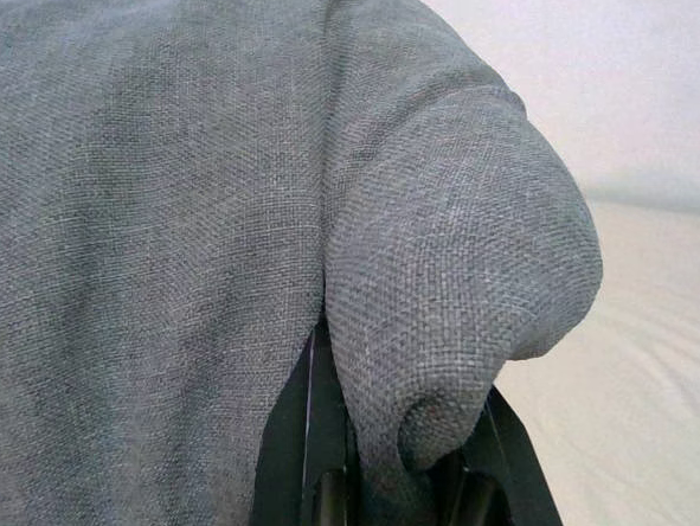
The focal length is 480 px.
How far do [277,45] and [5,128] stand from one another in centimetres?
6.6

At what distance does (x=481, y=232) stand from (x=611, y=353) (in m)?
0.510

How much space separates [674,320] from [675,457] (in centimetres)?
19.9

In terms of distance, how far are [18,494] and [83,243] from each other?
49 mm

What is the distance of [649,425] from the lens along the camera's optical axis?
0.435 m

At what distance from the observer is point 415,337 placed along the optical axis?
65 mm

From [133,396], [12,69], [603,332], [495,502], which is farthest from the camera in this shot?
[603,332]

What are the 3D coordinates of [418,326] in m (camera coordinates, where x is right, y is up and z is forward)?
(0.009, -0.008, 0.065)

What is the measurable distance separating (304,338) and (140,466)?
4.0 cm

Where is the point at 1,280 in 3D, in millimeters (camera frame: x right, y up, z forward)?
(-68, -3, 92)

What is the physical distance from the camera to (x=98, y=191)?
0.102 meters

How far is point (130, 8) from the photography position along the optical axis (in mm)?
135

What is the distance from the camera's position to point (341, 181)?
0.329 feet

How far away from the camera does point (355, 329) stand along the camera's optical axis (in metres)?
0.073

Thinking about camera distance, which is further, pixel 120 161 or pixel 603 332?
pixel 603 332

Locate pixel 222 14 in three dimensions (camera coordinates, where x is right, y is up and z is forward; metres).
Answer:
(-0.035, 0.068, 0.129)

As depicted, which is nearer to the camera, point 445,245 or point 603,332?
point 445,245

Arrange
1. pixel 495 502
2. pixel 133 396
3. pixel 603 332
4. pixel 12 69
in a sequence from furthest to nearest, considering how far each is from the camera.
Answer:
pixel 603 332
pixel 12 69
pixel 133 396
pixel 495 502

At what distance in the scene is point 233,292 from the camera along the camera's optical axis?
0.321ft

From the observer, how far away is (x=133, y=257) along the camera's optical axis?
101 millimetres

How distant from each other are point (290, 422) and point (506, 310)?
0.034 metres

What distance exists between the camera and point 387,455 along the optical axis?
0.067 metres
